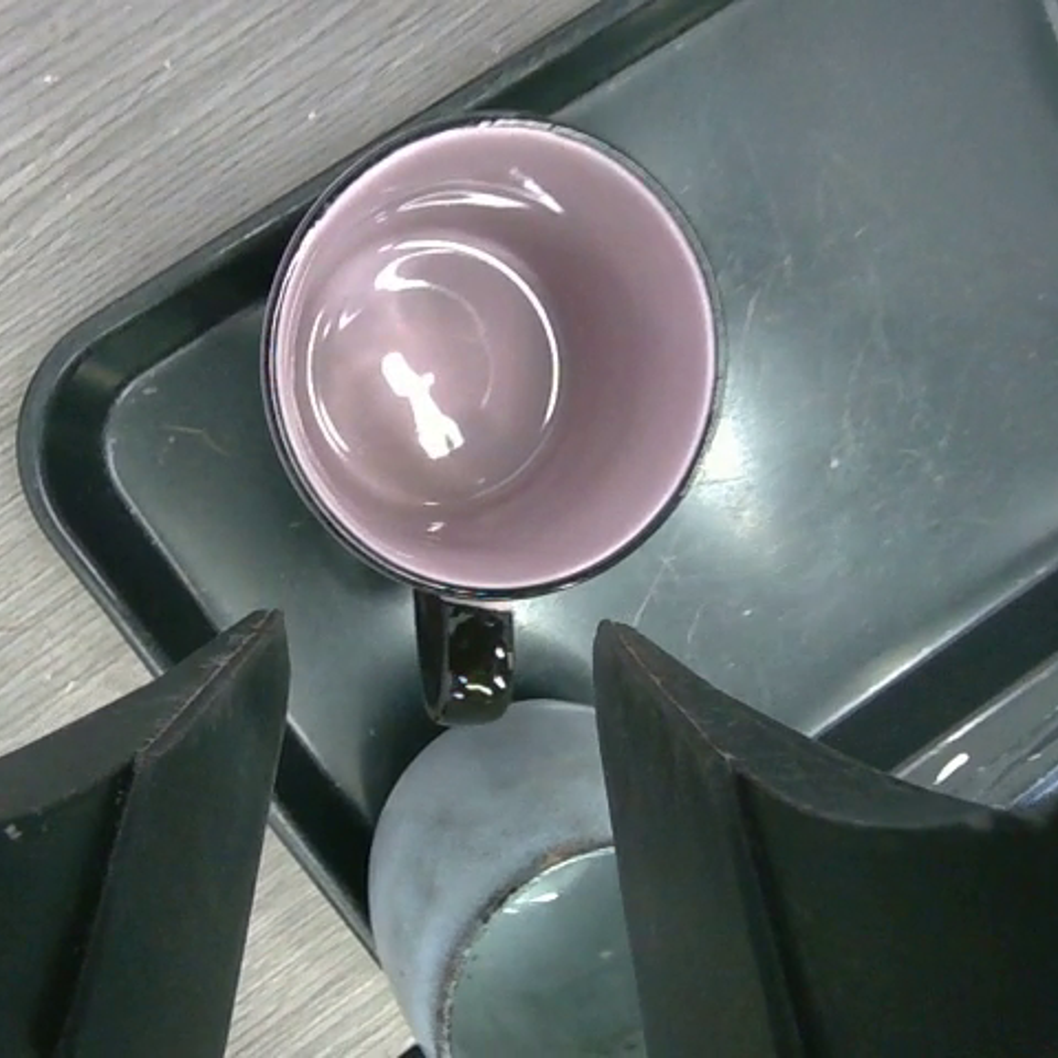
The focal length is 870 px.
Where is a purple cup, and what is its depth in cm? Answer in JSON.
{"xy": [490, 347], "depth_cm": 23.6}
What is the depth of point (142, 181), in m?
0.222
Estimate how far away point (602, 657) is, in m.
0.139
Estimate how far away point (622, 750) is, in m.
0.122
